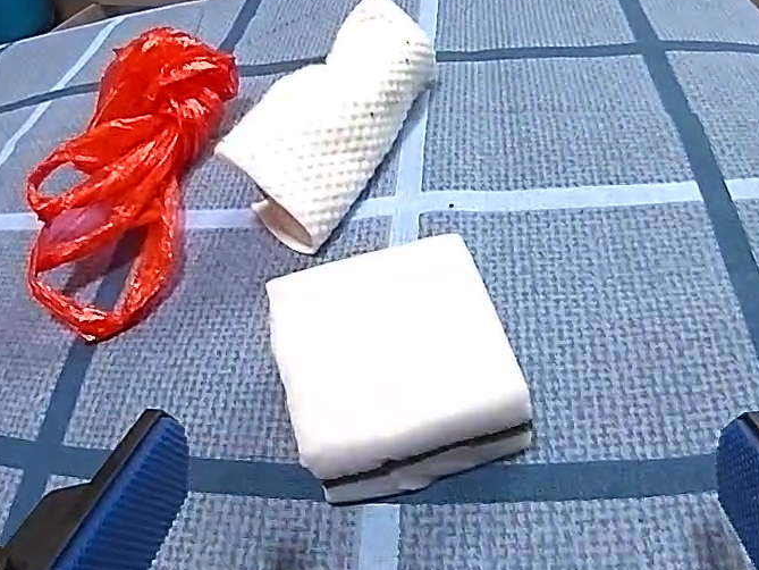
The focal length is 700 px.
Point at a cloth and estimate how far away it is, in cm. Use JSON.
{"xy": [405, 387], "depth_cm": 15.1}
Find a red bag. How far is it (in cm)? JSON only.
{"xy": [166, 85], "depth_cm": 25.8}
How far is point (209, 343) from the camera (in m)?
0.20
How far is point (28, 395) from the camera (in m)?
0.19
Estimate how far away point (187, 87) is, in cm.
26.7
